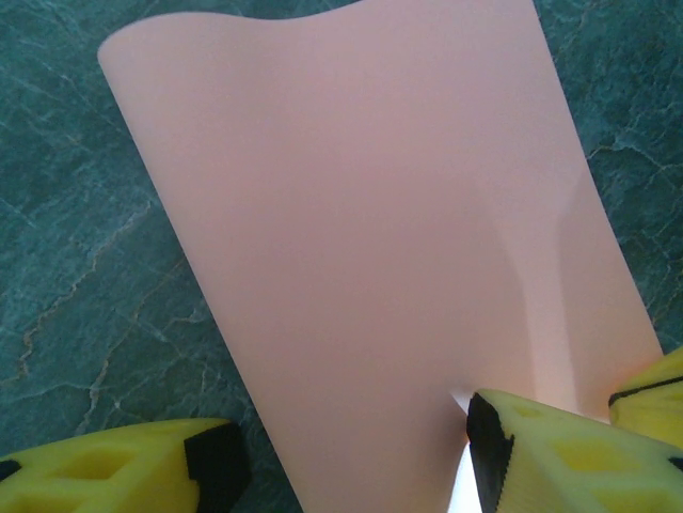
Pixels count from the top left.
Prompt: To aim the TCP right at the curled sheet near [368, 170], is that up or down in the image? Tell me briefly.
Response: Direction: up.

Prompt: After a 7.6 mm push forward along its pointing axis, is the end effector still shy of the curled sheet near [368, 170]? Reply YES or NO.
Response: YES

